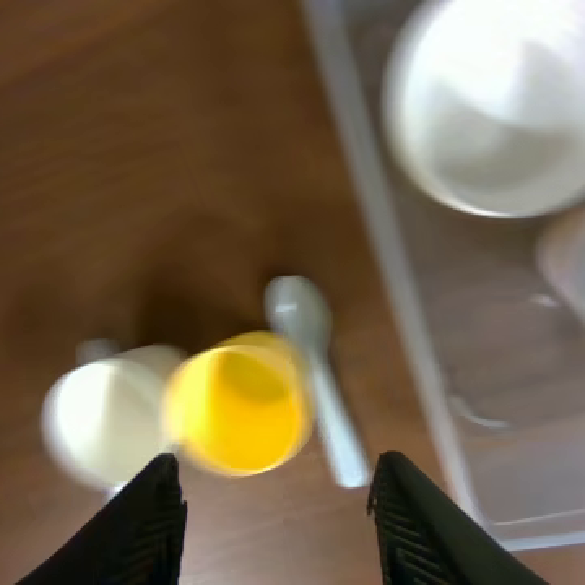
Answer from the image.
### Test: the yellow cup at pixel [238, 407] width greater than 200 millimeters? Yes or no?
No

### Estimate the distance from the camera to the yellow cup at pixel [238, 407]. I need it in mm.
Around 332 millimeters

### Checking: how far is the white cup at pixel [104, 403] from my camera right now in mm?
Around 331 millimeters

